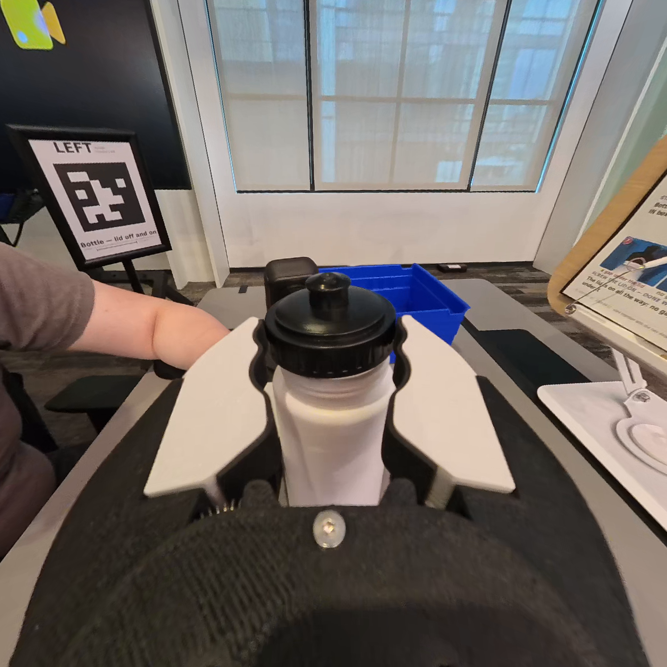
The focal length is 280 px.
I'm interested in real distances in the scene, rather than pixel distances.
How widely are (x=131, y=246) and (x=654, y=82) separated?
382.6 cm

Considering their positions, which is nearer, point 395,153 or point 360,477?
point 360,477

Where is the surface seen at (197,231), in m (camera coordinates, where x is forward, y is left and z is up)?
(2.517, 1.220, 0.920)

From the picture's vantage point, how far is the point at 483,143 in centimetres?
261.0

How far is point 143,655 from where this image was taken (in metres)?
0.04

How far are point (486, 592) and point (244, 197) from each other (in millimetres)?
3006

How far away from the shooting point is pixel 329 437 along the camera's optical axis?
14.3 cm

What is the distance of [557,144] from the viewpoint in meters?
2.59

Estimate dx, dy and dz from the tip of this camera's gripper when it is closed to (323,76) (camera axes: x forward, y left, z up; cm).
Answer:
(213.5, 7.9, 208.7)

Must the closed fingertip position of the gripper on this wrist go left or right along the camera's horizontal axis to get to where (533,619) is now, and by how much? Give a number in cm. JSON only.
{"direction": "right", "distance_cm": 3.1}

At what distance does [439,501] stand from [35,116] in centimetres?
177.5

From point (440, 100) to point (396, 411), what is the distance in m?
3.24

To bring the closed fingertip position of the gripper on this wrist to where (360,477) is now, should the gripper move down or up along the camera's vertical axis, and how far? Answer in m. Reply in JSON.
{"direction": "down", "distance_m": 0.092}

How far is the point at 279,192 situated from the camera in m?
2.62

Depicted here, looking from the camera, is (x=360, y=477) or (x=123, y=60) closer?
(x=360, y=477)

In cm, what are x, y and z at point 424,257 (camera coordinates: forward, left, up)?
(304.3, -98.8, 82.2)

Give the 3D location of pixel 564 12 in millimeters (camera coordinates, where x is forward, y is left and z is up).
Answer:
(2198, -1816, 2523)

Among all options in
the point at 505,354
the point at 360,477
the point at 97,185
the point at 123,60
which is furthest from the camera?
the point at 123,60

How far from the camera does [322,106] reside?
237.7 cm

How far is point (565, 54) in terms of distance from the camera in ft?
7.63

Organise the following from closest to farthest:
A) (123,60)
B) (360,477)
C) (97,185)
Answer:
(360,477) < (97,185) < (123,60)

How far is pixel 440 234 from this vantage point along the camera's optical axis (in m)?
2.93

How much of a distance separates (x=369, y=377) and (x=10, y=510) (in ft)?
1.59

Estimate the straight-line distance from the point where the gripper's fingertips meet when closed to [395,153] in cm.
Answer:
302.2

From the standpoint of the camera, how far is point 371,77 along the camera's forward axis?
231.1 cm

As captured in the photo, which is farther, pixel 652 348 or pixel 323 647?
pixel 652 348

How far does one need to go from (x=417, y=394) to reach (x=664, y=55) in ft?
12.52
